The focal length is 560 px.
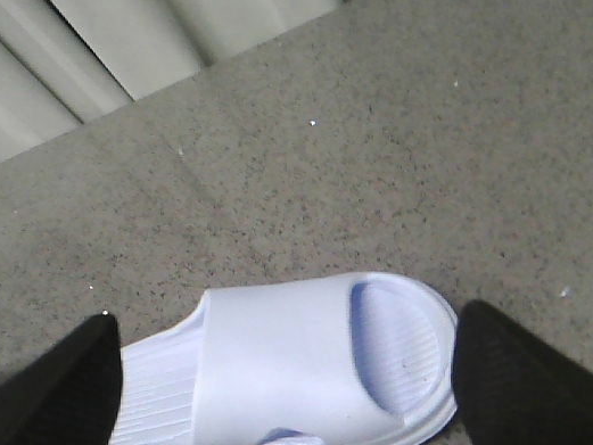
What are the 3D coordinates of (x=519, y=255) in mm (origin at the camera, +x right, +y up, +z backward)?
(121, -18, -306)

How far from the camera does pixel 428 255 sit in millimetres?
332

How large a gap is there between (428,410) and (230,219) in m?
0.232

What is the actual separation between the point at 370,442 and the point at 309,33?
428 mm

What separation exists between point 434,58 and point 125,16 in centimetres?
32.7

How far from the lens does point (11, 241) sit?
571mm

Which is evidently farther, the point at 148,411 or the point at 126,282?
the point at 126,282

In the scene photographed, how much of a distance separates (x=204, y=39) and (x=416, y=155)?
338mm

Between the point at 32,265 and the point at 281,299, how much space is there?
330mm

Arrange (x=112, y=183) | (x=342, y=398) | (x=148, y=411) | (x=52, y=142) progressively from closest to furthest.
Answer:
(x=342, y=398) < (x=148, y=411) < (x=112, y=183) < (x=52, y=142)

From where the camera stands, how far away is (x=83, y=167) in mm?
602

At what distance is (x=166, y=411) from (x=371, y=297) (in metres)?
0.133

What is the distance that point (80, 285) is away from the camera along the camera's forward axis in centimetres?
47.2

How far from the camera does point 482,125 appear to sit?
1.242 feet

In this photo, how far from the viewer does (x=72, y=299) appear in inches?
18.28

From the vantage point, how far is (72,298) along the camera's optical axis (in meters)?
0.464

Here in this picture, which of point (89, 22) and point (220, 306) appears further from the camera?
point (89, 22)

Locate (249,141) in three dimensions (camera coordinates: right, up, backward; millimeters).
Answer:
(-42, 72, -493)

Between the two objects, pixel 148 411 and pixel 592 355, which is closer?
pixel 592 355

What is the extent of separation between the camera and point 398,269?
0.336 meters

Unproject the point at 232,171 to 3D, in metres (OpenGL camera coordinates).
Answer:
(-0.055, 0.044, -0.477)

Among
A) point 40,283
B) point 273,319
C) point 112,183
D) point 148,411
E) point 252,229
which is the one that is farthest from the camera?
point 112,183

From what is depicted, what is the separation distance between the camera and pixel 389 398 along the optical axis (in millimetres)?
266
